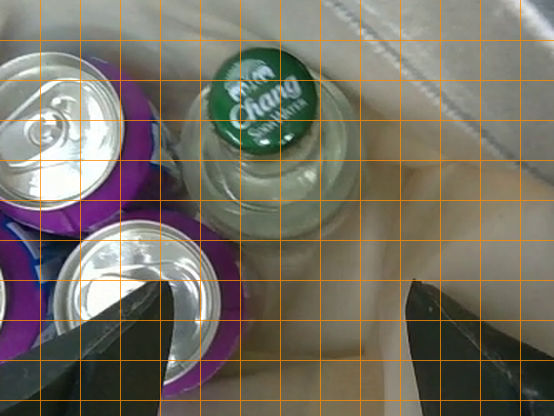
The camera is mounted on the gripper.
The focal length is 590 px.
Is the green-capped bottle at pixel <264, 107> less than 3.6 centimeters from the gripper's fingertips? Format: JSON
{"result": false}

